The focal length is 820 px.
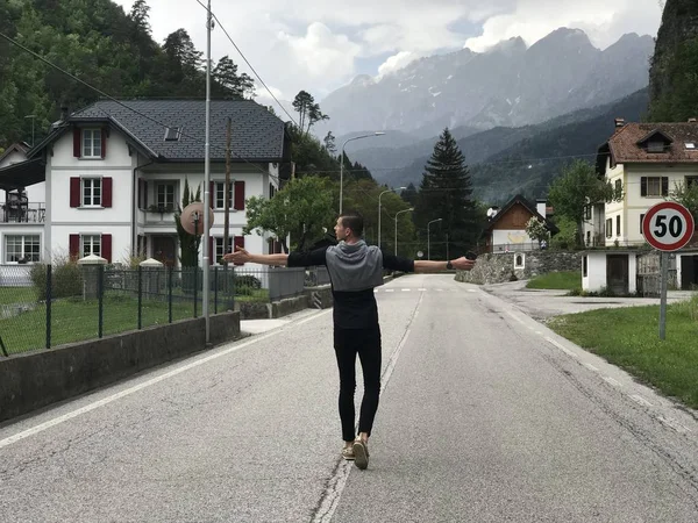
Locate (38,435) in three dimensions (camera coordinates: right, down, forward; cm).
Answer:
(-277, 156, 738)

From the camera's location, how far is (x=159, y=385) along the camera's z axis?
10688 millimetres

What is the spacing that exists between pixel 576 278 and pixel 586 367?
45.2m

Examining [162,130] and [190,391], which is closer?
[190,391]

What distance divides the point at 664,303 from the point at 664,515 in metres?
10.2

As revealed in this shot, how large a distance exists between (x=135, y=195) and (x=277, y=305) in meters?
21.7

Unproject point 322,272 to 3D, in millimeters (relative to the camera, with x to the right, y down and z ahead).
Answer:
(-1363, 576, 42938)

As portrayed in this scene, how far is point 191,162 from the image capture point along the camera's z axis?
47.1 meters

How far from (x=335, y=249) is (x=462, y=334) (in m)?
13.1

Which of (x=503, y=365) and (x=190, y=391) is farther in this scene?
(x=503, y=365)

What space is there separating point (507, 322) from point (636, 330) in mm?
5532

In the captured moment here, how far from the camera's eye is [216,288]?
1914 centimetres

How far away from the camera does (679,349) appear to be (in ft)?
44.5

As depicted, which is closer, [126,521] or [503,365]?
[126,521]

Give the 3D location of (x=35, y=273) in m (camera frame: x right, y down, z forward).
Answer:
(-3.91, 0.15, 10.29)

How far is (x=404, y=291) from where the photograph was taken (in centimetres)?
4862

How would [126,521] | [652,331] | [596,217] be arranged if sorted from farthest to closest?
1. [596,217]
2. [652,331]
3. [126,521]

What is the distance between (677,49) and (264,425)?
82341 mm

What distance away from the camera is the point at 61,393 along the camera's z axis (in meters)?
9.61

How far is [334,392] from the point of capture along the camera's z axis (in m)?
9.80

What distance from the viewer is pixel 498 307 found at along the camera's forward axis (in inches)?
1241

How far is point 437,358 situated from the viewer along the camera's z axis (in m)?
13.6

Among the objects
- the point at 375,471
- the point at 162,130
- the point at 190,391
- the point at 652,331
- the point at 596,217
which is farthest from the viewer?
the point at 596,217
